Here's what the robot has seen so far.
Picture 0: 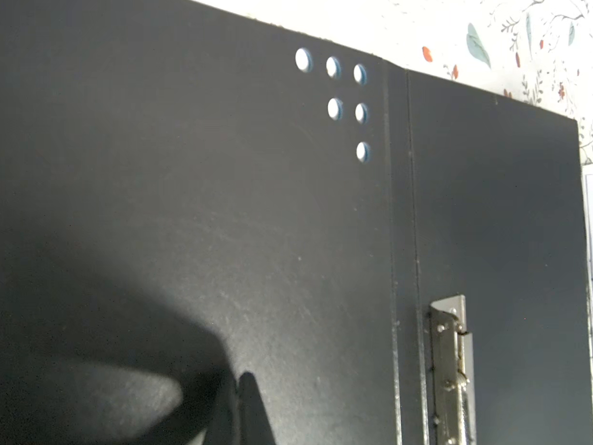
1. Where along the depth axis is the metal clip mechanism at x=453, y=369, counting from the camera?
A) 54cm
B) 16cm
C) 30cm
B)
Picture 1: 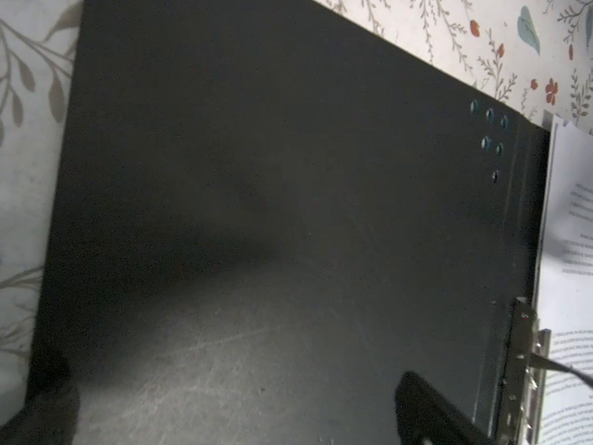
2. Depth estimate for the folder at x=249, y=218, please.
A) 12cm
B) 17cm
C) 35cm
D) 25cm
A)
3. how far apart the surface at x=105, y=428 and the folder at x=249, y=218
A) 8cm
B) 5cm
A)
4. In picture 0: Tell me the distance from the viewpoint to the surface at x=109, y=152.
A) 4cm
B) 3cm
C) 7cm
C)
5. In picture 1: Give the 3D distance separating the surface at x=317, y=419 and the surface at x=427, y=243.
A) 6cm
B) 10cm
B)
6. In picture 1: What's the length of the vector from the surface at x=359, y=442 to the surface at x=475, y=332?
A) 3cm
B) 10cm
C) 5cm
B)
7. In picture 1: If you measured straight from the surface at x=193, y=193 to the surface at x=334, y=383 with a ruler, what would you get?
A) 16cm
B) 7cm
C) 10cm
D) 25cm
C)
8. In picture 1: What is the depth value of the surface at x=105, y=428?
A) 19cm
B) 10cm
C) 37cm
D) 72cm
B)
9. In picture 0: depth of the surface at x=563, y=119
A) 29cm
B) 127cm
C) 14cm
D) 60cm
A)
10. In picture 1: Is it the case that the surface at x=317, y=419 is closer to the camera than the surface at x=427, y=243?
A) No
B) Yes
B)
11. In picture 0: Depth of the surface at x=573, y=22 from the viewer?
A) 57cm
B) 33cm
B)
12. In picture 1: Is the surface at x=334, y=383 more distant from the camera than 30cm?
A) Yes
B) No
B)
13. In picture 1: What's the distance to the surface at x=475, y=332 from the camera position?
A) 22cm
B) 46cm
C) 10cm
A)
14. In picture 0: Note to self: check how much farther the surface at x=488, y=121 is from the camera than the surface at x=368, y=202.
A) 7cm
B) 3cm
A)
